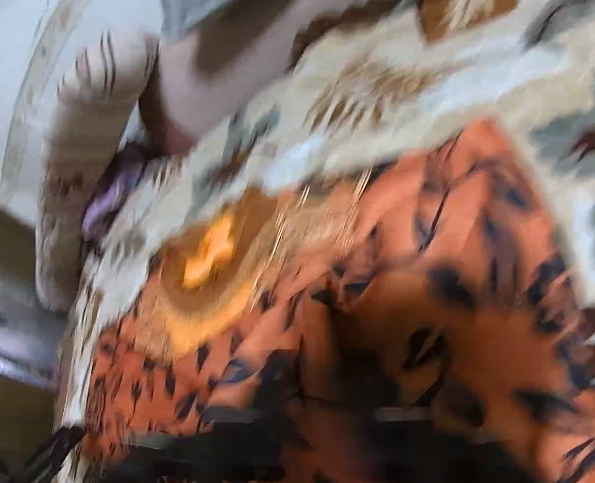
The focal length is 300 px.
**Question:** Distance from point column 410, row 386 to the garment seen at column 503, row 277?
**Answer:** roughly 0.052 meters

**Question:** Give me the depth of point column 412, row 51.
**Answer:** roughly 0.232 meters

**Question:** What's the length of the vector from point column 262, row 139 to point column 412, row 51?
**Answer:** roughly 0.182 meters

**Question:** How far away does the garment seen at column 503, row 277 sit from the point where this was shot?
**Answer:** roughly 0.086 meters

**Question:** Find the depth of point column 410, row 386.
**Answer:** roughly 0.093 meters

